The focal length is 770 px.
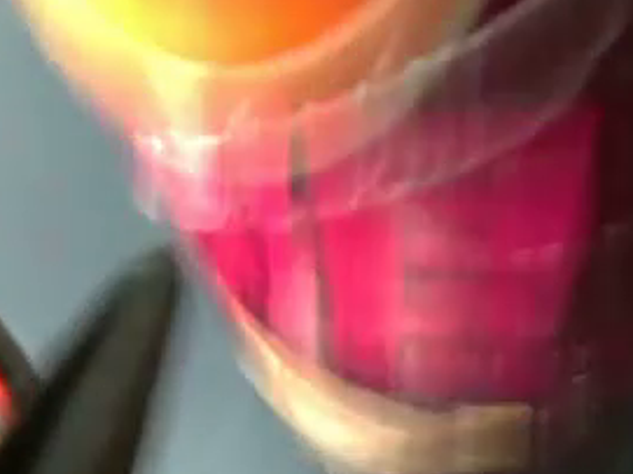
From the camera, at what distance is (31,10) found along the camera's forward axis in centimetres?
31.3

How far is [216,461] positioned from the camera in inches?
7.50

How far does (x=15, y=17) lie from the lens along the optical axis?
313 mm

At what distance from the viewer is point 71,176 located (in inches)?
10.20

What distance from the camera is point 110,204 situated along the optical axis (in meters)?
0.248

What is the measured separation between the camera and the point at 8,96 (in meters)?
0.288

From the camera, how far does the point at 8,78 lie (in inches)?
11.55

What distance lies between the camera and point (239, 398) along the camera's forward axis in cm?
19.9
